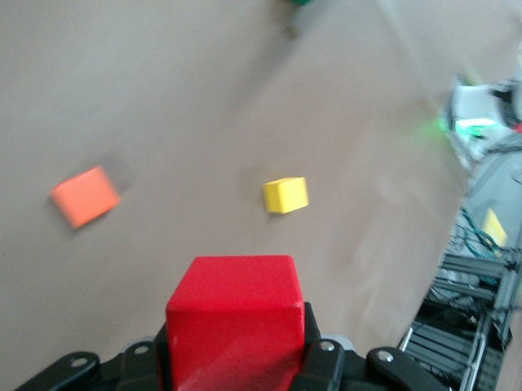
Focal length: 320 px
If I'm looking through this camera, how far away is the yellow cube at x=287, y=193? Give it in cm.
52.9
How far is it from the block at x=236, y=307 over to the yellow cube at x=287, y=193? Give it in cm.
42.4
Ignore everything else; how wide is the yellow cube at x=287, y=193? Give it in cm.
7.5
